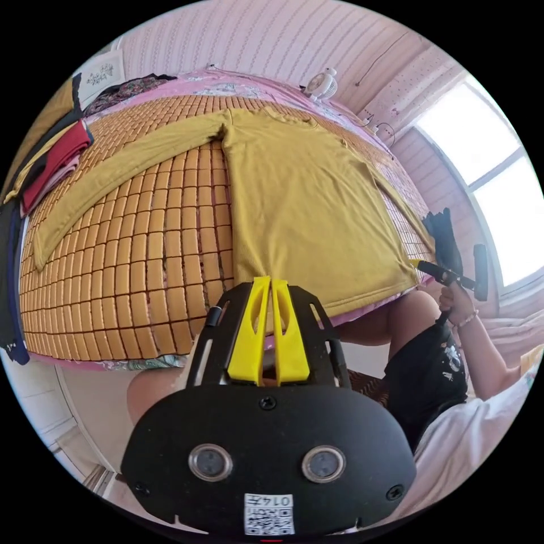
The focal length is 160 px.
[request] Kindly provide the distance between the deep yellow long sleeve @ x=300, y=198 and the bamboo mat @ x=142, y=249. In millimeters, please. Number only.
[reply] 290
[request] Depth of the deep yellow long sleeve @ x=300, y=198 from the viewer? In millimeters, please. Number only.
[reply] 294
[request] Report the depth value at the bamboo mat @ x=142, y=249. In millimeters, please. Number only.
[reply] 179
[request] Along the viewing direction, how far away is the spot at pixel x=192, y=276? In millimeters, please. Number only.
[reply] 199
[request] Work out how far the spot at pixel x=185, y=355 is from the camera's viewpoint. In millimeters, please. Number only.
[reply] 173
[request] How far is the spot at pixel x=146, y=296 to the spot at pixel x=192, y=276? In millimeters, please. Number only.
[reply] 70
